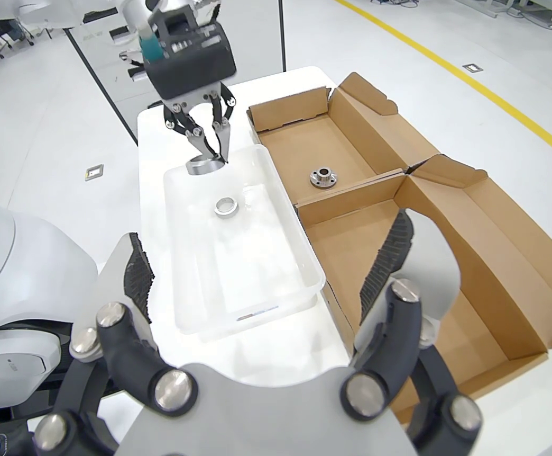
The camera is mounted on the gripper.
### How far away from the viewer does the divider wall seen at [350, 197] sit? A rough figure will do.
0.5 meters or so.

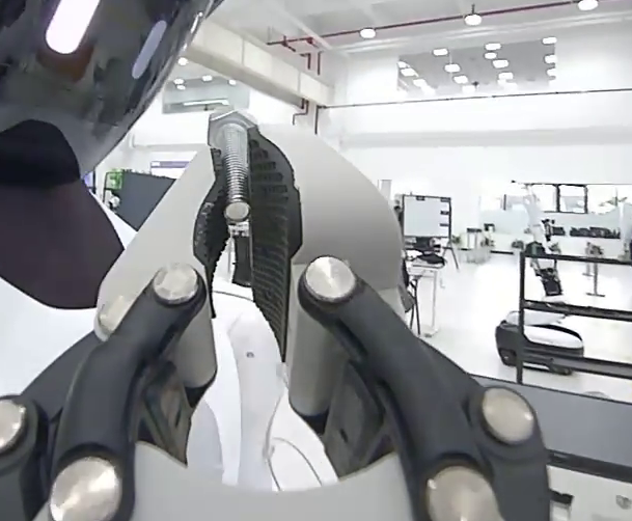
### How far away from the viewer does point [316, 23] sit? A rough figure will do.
6.7 meters or so.

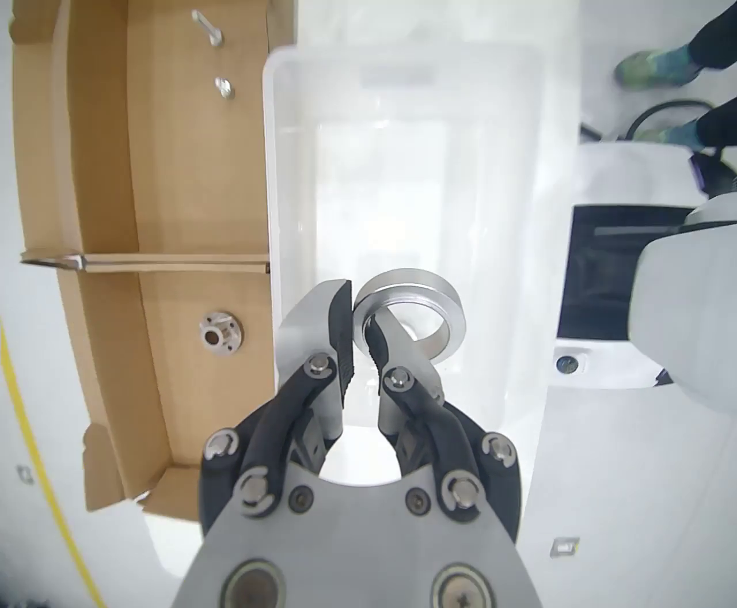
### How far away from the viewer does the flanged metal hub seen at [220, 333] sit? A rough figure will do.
0.3 meters or so.

